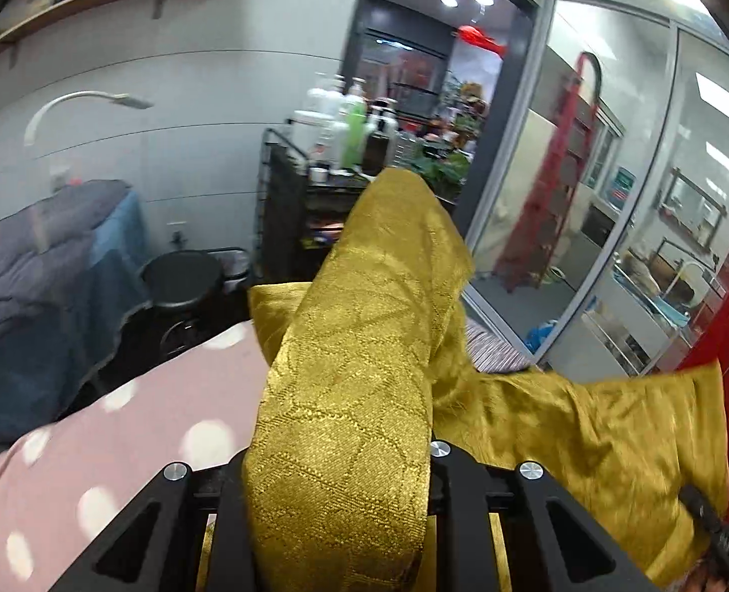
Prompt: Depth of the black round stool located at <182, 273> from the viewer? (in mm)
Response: ~901 millimetres

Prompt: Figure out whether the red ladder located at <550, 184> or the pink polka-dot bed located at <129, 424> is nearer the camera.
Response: the pink polka-dot bed

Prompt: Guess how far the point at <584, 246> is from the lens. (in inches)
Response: ~89 inches

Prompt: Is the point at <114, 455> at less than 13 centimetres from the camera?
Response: no

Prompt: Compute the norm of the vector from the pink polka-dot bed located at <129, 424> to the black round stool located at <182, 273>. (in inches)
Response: ~28 inches

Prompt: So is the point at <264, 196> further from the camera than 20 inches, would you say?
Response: yes

